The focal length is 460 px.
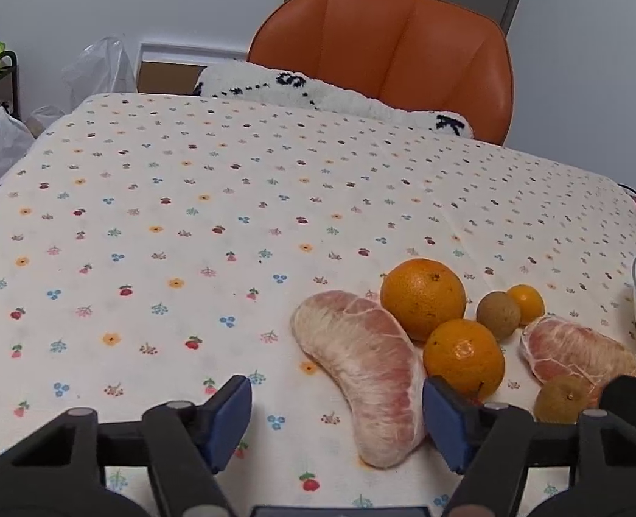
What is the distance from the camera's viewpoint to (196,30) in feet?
4.790

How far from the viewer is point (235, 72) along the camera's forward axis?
72.5 centimetres

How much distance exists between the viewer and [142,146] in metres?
0.335

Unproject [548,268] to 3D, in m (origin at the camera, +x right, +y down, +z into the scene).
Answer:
(0.176, 0.007, 0.316)

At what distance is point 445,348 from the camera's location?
0.185m

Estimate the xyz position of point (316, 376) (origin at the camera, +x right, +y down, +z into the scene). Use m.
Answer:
(-0.001, 0.052, 0.195)

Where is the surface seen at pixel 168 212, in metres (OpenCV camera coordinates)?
(-0.093, -0.029, 0.269)

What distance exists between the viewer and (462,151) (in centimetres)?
48.3

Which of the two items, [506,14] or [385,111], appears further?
[506,14]

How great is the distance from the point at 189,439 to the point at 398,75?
817 millimetres

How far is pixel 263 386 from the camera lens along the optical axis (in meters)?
0.184

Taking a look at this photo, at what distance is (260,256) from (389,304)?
8.1 cm

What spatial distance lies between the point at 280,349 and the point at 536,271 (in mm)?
210

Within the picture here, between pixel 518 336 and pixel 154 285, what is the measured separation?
203 millimetres

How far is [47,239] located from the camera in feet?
0.740

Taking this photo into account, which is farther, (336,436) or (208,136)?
(208,136)

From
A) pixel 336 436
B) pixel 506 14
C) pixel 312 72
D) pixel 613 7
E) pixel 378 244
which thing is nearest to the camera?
pixel 336 436

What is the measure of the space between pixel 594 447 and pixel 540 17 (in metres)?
1.786

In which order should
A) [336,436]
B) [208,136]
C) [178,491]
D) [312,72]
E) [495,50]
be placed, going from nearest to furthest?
[178,491], [336,436], [208,136], [495,50], [312,72]

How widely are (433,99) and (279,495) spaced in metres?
0.756

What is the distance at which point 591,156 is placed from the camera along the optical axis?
3.848ft

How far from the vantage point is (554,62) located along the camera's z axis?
4.338 feet

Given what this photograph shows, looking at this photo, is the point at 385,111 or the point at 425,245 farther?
the point at 385,111
